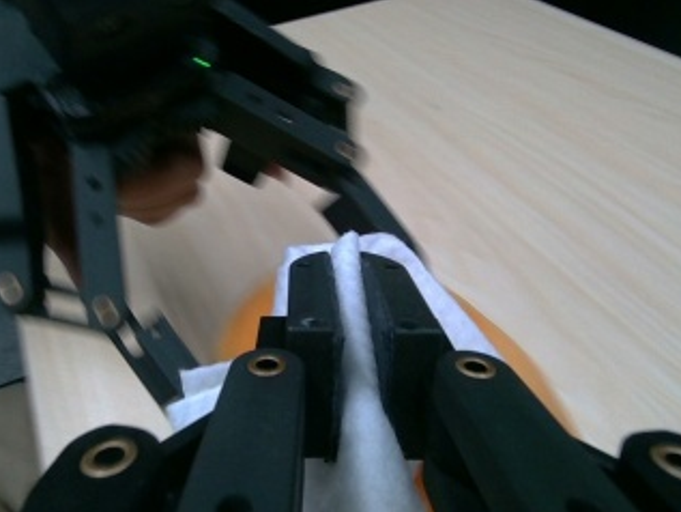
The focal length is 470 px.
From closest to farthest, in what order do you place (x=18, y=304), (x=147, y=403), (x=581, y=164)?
(x=18, y=304) → (x=147, y=403) → (x=581, y=164)

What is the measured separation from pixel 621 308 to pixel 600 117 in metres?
0.20

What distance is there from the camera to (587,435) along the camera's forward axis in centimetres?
22.1

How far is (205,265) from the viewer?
279 millimetres

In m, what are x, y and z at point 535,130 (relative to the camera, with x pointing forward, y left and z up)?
(0.388, -0.155, 0.101)

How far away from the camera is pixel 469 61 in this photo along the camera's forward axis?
18.34 inches

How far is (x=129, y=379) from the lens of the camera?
0.739 ft

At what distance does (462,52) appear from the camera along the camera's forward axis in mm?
477

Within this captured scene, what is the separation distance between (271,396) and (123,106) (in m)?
0.10

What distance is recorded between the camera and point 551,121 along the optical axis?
1.302ft

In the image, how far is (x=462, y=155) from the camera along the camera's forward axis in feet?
1.19

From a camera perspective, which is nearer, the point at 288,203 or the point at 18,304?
the point at 18,304

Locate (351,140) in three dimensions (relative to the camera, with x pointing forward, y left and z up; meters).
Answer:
(0.152, -0.003, 0.037)

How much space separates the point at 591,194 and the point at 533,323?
5.02 inches

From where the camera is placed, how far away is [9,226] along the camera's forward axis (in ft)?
0.35

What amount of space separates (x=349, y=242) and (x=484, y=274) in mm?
178

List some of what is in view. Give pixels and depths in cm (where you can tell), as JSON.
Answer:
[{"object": "plush", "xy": [503, 338]}, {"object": "wipe", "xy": [357, 450], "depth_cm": 7.6}]

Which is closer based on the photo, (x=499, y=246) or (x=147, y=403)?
(x=147, y=403)
